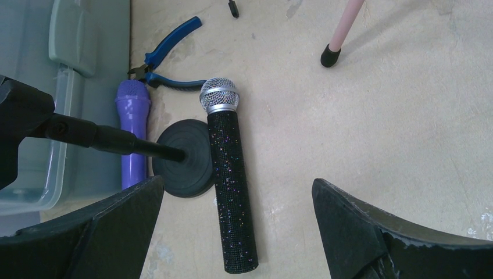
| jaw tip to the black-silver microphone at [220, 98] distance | 177mm. |
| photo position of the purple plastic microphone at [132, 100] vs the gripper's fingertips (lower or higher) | Higher. |
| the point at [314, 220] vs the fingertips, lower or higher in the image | Lower. |
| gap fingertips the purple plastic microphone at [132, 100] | 278mm. |
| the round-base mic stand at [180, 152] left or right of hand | Left. |
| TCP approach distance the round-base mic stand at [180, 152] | 129mm. |
